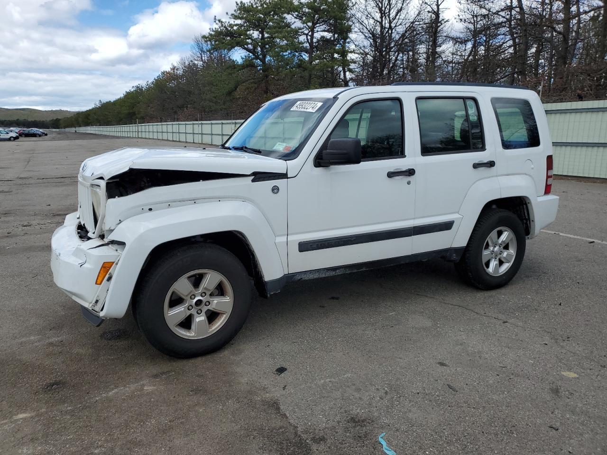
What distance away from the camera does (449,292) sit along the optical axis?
488 cm

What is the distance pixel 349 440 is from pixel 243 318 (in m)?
1.31

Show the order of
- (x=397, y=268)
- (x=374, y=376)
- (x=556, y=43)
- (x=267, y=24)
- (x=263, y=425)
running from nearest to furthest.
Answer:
(x=263, y=425) < (x=374, y=376) < (x=397, y=268) < (x=556, y=43) < (x=267, y=24)

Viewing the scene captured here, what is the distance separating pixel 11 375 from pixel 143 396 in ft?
3.33

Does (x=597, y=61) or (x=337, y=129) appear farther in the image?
(x=597, y=61)

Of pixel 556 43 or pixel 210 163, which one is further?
pixel 556 43

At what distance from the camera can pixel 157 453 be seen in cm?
252

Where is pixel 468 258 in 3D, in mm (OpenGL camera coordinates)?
(1597, -296, -4703)

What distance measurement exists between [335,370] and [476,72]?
28.4 m

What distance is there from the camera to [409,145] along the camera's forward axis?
4.22 metres

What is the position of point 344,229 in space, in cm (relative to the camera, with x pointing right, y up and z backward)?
(34, -2, -398)

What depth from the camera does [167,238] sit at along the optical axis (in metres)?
3.21

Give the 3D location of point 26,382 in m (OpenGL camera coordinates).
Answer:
(-1.83, -1.02, -3.21)

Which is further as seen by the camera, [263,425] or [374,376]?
[374,376]

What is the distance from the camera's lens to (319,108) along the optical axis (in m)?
4.01

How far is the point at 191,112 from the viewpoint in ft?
188

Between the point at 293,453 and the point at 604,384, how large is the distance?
211 cm

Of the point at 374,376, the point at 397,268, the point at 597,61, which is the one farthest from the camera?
the point at 597,61

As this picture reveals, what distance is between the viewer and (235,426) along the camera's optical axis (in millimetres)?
2750

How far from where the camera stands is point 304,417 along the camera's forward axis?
2.83 metres

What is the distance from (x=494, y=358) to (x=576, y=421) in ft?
2.50

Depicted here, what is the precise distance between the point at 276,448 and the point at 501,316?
8.38 ft

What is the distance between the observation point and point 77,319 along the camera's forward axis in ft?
13.9
